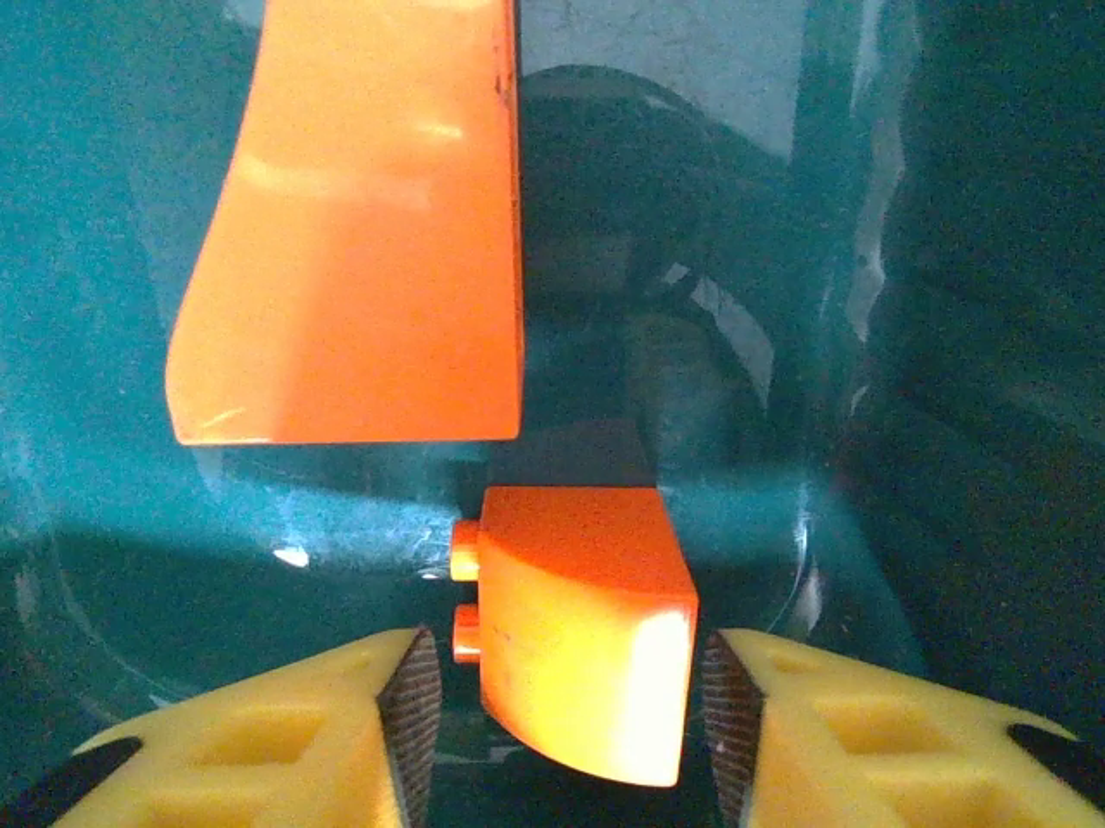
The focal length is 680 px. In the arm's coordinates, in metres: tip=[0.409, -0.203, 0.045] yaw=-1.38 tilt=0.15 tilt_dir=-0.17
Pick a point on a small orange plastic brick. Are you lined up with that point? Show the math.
Small orange plastic brick: pixel (579, 639)
Spot straight below the gripper: (571, 661)
Offset right in the image ≈ 0.001 m
Offset up in the image ≈ 0.006 m
Image right, in the arm's axes = (cos(yaw), sin(yaw)) = (cos(-1.38), sin(-1.38)) = (0.190, -0.982)
Image up, in the arm's axes = (-sin(yaw), cos(yaw)) = (0.982, 0.190)
Move = offset right * image right + offset up * image up = 0.001 * (0.190, -0.982) + 0.006 * (0.982, 0.190) = (0.006, 0.000) m
Goal = tip + move = (0.409, -0.203) + (0.006, 0.000) = (0.415, -0.203) m
Distance to move = sqrt(0.006^2 + 0.000^2) = 0.006 m
Lined up (within 0.02 m)? 0.006 < 0.02, so yes
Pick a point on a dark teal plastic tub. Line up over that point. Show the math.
Dark teal plastic tub: pixel (106, 518)
Spot straight below the gripper: (571, 661)
Offset right in the image ≈ -0.076 m
Offset up in the image ≈ 0.012 m
Image right, in the arm's axes = (cos(yaw), sin(yaw)) = (cos(-1.38), sin(-1.38)) = (0.190, -0.982)
Image up, in the arm's axes = (-sin(yaw), cos(yaw)) = (0.982, 0.190)
Move = offset right * image right + offset up * image up = -0.076 * (0.190, -0.982) + 0.012 * (0.982, 0.190) = (-0.003, 0.077) m
Goal = tip + move = (0.409, -0.203) + (-0.003, 0.077) = (0.406, -0.126) m
Distance to move = sqrt((-0.003)^2 + 0.077^2) = 0.077 m
Lined up to begin with (within 0.02 m)? 0.077 >= 0.02, so no
